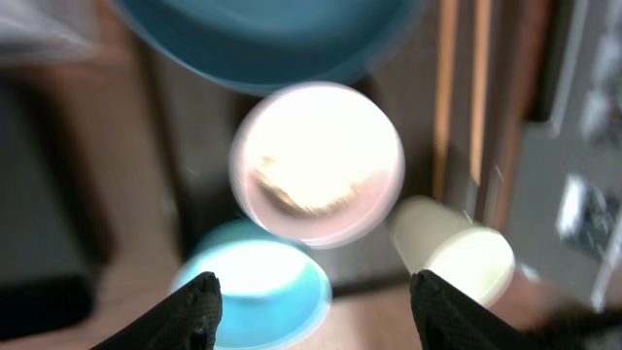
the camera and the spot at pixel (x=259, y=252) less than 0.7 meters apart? Yes
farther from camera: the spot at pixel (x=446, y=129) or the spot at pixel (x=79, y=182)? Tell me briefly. The spot at pixel (x=446, y=129) is more distant.
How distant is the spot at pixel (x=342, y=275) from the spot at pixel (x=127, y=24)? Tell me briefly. Around 0.281 meters, point to point.
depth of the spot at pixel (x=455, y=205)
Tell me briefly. About 0.327 meters.
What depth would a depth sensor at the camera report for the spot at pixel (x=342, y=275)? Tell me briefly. The depth is 0.326 meters.
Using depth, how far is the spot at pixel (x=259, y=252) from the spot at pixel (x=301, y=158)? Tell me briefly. It's about 0.094 meters.
